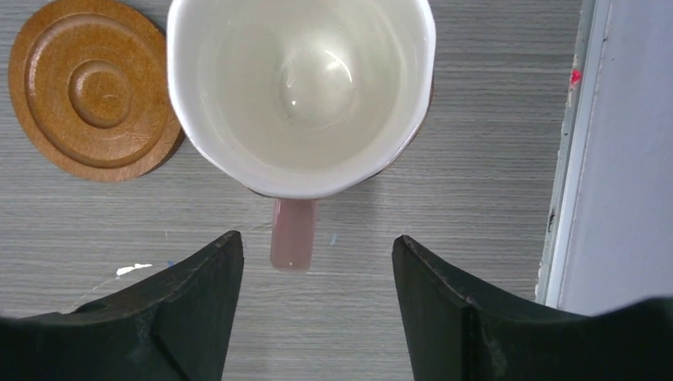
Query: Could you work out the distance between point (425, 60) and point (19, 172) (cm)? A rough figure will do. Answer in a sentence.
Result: The distance separating point (425, 60) and point (19, 172) is roughly 27 centimetres.
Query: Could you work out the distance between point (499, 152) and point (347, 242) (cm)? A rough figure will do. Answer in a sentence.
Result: The distance separating point (499, 152) and point (347, 242) is roughly 11 centimetres.
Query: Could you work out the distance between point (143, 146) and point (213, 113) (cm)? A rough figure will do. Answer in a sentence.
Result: The distance separating point (143, 146) and point (213, 113) is roughly 14 centimetres.
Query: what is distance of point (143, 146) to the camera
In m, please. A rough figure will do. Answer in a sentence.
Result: The range from the camera to point (143, 146) is 0.22 metres.
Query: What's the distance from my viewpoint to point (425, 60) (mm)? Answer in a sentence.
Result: Along the camera's viewing axis, point (425, 60) is 107 millimetres out.
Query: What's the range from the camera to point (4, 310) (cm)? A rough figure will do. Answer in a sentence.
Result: The distance from the camera to point (4, 310) is 25 centimetres.
